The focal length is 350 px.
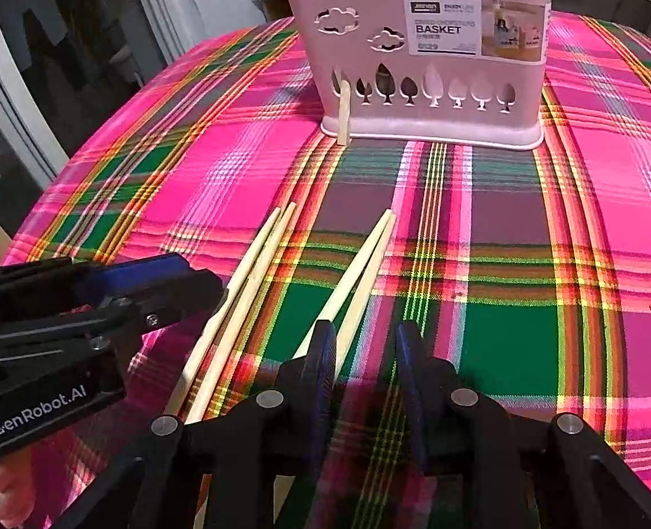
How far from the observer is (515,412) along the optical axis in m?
0.098

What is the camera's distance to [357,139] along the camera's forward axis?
0.210 metres

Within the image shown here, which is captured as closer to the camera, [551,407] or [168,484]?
[168,484]

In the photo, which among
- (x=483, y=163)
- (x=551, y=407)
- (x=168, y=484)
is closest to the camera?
(x=168, y=484)

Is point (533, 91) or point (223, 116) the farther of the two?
point (223, 116)

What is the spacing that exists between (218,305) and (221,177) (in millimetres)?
101

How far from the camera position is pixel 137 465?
2.22 inches

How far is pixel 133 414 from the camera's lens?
0.443 ft

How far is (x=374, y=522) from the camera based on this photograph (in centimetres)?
9.1

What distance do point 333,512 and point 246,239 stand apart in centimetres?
13.5

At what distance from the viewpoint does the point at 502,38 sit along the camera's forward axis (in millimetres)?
127

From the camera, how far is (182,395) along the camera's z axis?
13.5cm

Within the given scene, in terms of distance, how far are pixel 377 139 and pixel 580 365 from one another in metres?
0.169

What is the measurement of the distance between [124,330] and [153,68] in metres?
1.957

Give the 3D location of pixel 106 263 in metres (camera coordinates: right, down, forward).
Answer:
(-0.150, 0.001, 0.205)

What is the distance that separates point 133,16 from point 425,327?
1968 millimetres

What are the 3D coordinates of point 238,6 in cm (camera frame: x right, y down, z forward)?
(-34.7, -91.8, 98.3)

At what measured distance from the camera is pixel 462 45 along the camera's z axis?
139mm

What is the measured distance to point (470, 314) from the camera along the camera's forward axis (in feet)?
0.407

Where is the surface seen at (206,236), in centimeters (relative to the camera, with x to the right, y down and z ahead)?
(-6.8, -1.5, 19.0)

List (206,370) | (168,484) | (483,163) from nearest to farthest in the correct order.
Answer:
(168,484) < (206,370) < (483,163)

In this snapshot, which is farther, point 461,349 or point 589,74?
point 589,74
